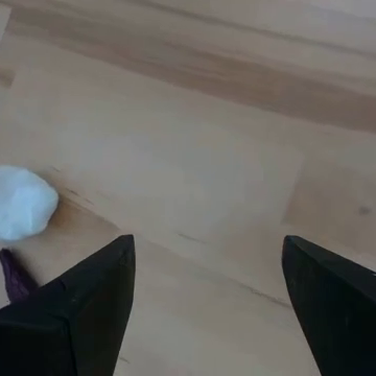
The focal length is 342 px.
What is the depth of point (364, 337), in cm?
6.7
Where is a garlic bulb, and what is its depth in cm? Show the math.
Location: (5, 201)
Edges: (0, 239), (5, 165)
Size in the image = sqrt((5 - 0)^2 + (239 - 165)^2) = 74 px
True size: about 5.2 cm
Distance from the camera = focal length * true size / size in the image = 342 * 5.2 / 74 = 24.0 cm
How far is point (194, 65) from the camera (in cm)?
23.9
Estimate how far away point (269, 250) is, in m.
0.22
